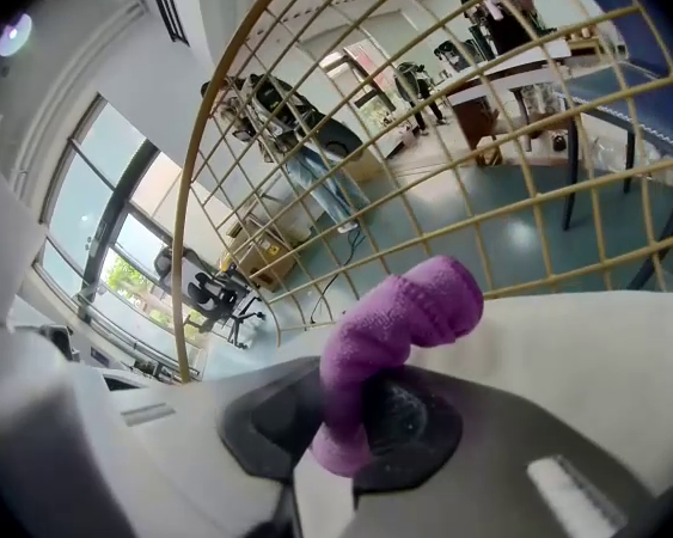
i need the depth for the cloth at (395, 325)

2.6 inches.

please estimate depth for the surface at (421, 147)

74.5 inches.

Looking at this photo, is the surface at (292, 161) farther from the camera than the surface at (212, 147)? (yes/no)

No.

